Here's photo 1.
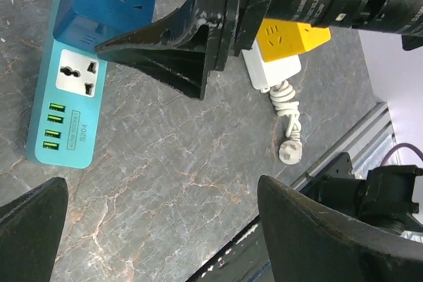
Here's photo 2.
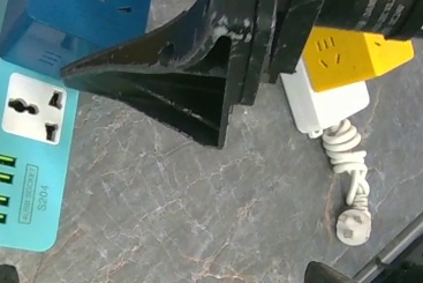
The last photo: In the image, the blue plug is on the left.
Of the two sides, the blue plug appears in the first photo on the left.
